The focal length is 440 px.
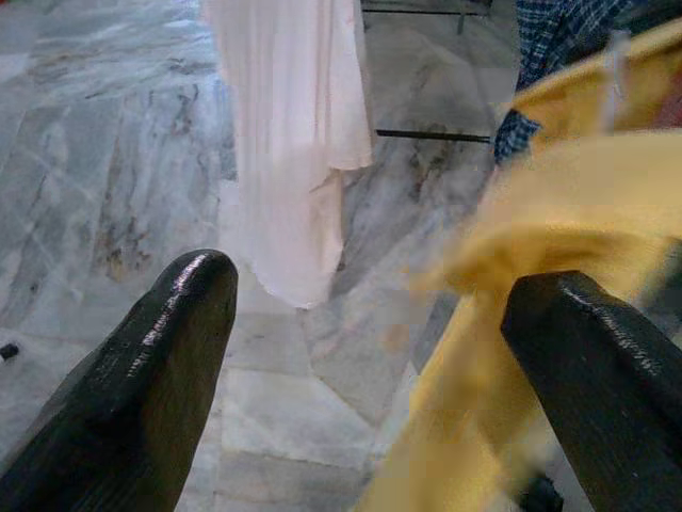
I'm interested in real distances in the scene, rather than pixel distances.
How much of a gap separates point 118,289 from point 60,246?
217 mm

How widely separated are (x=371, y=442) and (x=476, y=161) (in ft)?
2.573

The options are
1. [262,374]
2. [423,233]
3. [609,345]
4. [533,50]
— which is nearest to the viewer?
[609,345]

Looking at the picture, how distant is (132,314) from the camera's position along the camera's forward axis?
0.241 ft

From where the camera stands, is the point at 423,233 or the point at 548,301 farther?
the point at 423,233

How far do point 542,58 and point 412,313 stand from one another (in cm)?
54.0

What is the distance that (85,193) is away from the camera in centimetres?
113.8

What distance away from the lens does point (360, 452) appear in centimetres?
79.5

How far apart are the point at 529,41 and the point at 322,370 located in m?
0.684

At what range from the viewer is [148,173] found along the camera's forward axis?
46.00 inches

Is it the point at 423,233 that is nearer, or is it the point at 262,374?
the point at 262,374

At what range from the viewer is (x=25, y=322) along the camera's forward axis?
94.5cm

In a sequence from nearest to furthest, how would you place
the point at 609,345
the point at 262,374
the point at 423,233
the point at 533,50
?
the point at 609,345 → the point at 533,50 → the point at 262,374 → the point at 423,233

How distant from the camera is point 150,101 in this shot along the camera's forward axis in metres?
1.343

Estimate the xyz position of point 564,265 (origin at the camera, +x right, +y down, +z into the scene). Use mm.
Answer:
(51, 2, 100)

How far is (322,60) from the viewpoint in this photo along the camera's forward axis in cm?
50.9

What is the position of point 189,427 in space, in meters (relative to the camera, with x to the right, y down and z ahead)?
(-0.028, 0.031, 0.078)

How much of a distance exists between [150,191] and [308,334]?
59.1cm

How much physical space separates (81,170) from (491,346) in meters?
1.348

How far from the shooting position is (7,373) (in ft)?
2.909

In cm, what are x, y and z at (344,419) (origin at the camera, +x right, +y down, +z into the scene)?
(0.0, 31.2, 82.6)

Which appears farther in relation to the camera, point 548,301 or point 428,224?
point 428,224

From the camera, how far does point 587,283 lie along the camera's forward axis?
85mm
